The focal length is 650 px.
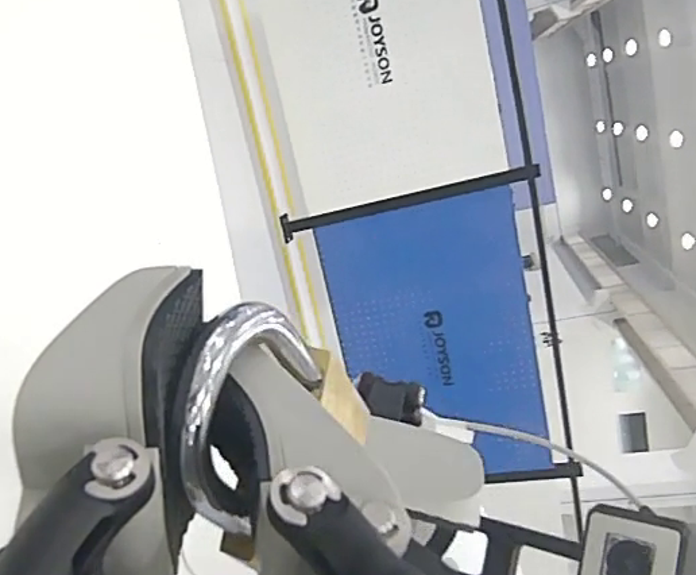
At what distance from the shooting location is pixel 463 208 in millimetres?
3011

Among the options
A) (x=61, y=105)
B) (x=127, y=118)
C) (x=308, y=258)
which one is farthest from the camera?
(x=308, y=258)

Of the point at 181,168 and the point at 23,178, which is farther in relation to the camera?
the point at 181,168

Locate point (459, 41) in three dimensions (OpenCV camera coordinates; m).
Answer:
(0.432, -0.976, 2.759)

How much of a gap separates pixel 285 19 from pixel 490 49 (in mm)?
838

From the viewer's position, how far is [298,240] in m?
3.162

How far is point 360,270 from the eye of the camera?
317.1 centimetres

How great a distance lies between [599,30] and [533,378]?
1034.9 centimetres

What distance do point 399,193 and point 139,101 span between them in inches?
101.59

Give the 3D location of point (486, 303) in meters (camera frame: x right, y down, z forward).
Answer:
(0.627, 0.076, 3.149)

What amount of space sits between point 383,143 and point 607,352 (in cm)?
907.4

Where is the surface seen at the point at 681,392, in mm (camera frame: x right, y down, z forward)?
(4731, 1516, 10042)

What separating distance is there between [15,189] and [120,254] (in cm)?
10.7

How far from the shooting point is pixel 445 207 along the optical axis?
3013 mm

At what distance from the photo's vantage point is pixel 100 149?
0.412 m

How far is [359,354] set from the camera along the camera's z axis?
10.959ft

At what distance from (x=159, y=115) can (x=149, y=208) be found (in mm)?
91

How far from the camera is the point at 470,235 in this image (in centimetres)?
304.5

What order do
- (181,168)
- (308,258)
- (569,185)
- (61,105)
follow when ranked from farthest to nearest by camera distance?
(569,185) → (308,258) → (181,168) → (61,105)

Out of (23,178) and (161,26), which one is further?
(161,26)

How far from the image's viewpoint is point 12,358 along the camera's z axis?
0.297 m

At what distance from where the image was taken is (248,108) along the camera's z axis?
2948mm

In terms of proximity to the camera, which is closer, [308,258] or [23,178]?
[23,178]
